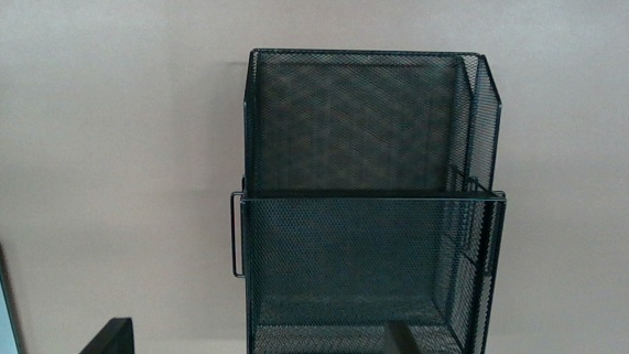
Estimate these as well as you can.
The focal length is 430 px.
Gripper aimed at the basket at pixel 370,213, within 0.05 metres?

No.

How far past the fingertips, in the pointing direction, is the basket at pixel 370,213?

Approximately 0.385 metres.

